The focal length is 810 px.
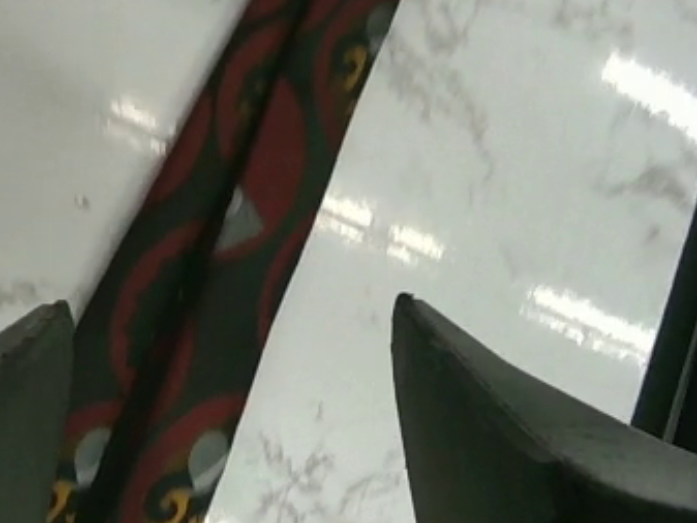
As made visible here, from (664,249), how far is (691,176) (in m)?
0.03

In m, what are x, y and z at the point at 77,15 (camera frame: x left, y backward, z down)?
(0.086, -0.245, -0.078)

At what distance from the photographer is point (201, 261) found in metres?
0.26

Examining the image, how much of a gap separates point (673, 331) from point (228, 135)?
0.21 metres

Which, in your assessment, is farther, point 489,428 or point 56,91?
point 56,91

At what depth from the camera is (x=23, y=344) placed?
0.12 m

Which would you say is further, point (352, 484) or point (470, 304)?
point (470, 304)

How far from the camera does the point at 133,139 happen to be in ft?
0.83

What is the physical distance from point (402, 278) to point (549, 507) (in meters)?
0.22

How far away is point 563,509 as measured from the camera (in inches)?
3.07

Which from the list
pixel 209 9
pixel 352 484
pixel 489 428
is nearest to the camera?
pixel 489 428

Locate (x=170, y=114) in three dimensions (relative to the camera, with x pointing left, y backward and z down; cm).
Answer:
(5.8, -26.0, -4.8)

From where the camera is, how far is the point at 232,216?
256 millimetres

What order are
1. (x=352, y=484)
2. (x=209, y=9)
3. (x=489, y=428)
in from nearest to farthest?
(x=489, y=428)
(x=209, y=9)
(x=352, y=484)

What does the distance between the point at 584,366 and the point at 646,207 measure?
7.1cm

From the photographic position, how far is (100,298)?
0.809 ft

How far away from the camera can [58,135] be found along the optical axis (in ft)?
0.80

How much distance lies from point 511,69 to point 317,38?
0.289 feet

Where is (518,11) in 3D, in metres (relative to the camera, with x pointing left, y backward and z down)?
(-0.065, -0.321, -0.097)

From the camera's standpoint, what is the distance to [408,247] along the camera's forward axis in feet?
0.99

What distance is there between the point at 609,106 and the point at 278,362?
0.568ft

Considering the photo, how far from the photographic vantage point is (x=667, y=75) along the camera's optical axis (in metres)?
0.35

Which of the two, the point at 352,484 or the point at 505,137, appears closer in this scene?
the point at 352,484
